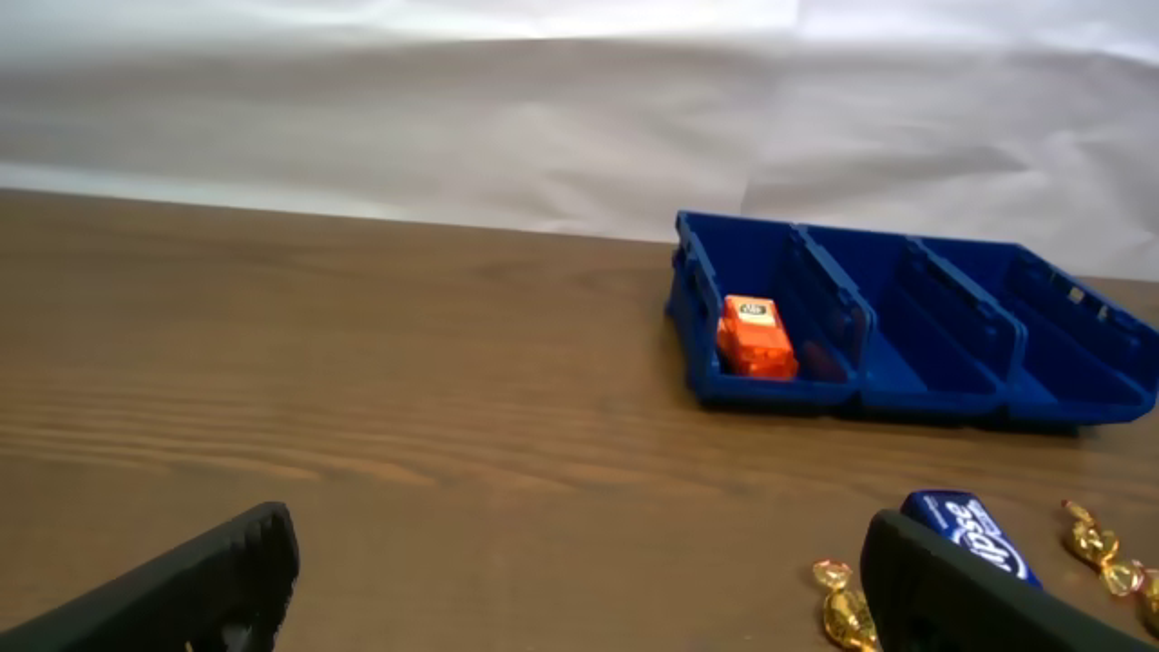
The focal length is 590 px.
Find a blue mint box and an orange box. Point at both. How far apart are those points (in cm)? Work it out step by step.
Blue mint box: pixel (951, 513), depth ≈ 30.0 cm
Orange box: pixel (754, 345), depth ≈ 38.7 cm
Offset in the image plane ≈ 11.3 cm
Depth offset = 38.7 − 30.0 = 8.7 cm
Straight-line distance = √(offset in the image plane² + depth offset²) = √(11.3² + 8.7²) = 14.3 cm
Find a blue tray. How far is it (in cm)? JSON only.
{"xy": [944, 328], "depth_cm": 42.8}
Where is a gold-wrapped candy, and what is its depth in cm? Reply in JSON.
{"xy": [846, 618], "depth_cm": 26.3}
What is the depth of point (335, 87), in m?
0.547
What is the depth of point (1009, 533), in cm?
32.7
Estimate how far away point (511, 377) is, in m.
0.408
